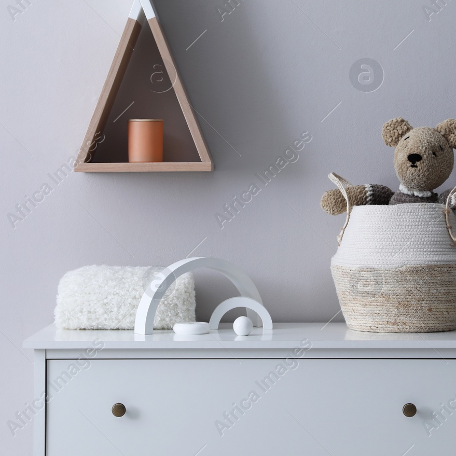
(1) distance camera the woven rope basket at column 402, row 267
Solution: about 4.3 feet
